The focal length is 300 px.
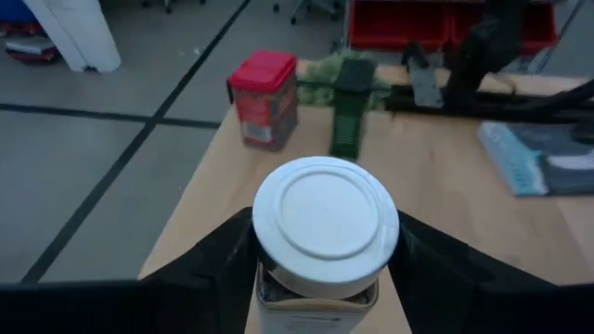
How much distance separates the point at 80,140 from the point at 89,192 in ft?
1.47

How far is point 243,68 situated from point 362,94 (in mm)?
113

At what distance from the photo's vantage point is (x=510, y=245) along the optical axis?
39.6cm

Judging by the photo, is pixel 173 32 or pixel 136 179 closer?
pixel 136 179

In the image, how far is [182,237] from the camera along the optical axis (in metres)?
0.25

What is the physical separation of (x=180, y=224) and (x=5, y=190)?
5.781ft

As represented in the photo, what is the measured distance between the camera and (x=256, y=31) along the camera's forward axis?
2733 millimetres

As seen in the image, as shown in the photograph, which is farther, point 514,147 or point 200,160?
point 200,160

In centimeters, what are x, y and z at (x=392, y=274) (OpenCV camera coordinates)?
(3.0, 3.4, 9.7)

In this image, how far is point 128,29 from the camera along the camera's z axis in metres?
2.79

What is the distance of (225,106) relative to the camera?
1900 mm

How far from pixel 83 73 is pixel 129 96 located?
1.843ft

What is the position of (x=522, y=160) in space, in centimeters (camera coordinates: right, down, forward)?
(36.9, -1.7, 49.1)

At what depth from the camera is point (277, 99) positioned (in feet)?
0.89

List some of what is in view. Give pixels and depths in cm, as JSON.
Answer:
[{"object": "lid", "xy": [325, 211], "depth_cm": 9.0}, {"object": "white-lidded spice jar", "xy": [324, 231], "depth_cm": 8.6}]

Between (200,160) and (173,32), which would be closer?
(200,160)

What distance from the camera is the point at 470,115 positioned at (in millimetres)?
577

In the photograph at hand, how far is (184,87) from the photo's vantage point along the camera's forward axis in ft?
6.75
